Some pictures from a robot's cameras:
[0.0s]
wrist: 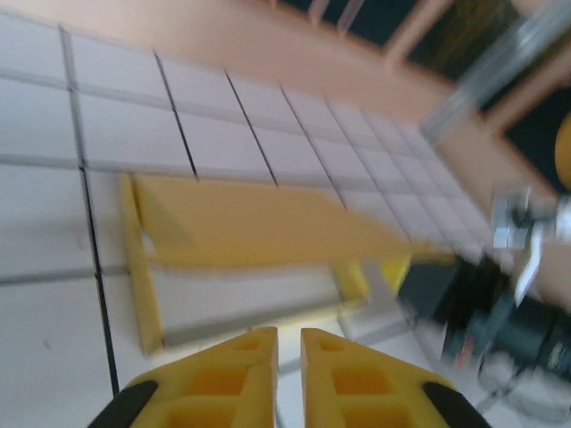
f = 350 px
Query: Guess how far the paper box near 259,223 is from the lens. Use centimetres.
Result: 24.7 centimetres
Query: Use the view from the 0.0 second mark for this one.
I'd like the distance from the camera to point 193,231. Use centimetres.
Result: 20.7 centimetres
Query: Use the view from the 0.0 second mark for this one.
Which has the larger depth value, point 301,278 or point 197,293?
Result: point 301,278
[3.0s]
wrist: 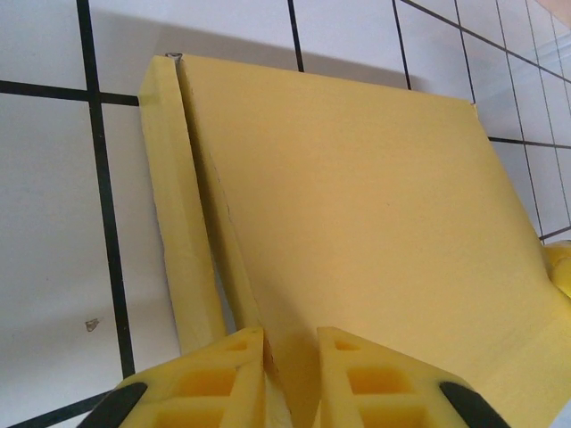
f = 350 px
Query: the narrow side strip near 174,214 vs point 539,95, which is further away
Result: point 539,95
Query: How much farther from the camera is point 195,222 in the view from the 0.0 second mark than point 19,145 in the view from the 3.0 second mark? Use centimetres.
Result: 11.4 centimetres
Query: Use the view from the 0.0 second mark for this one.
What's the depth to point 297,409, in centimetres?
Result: 26.3 centimetres
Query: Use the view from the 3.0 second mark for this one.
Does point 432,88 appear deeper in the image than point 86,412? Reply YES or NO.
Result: YES
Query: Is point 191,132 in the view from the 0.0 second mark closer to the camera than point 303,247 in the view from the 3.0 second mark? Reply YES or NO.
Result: NO
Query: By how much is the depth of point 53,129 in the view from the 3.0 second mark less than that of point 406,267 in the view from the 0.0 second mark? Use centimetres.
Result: 17.7 centimetres
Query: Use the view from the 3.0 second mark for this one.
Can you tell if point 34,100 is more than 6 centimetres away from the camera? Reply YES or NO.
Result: YES
